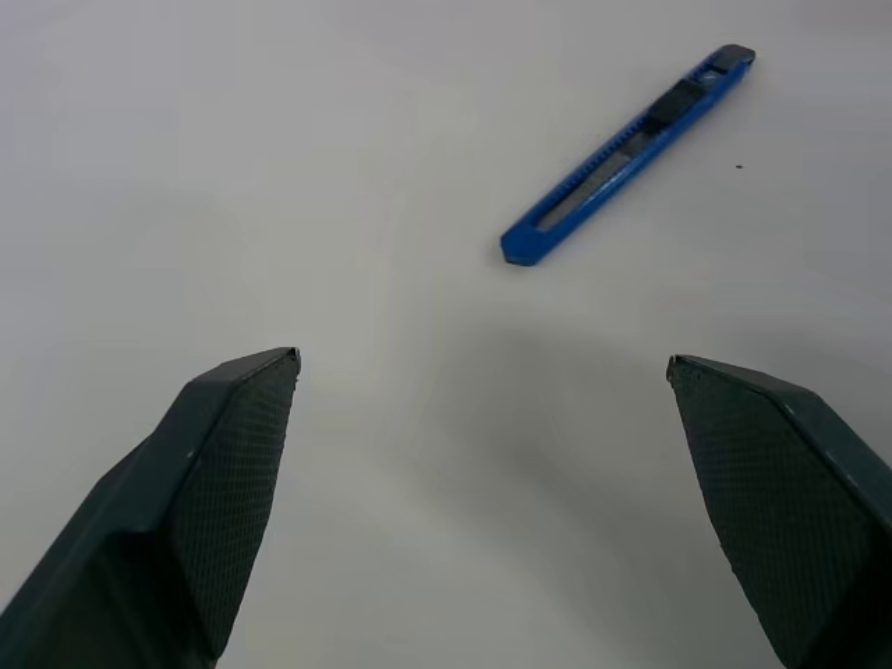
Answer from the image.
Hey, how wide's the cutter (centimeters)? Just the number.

1.6

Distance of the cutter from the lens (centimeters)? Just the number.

18.6

